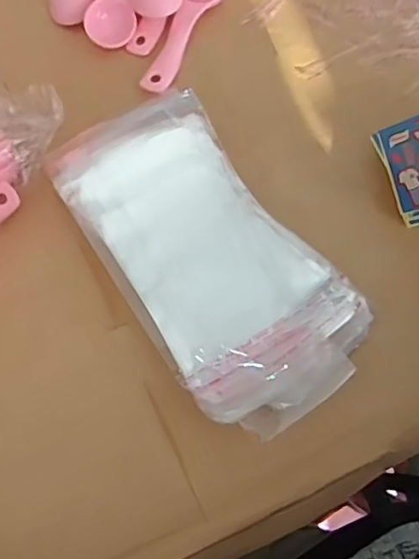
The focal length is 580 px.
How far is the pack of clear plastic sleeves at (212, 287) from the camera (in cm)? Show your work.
Edges: (107, 121), (320, 403)
Real size ≈ 21.8 cm
Apparent size = √((320 - 107)² + (403 - 121)²) = 353 px
Distance = focal length · real size / apparent size = 580 · 21.8 / 353 = 35.8 cm
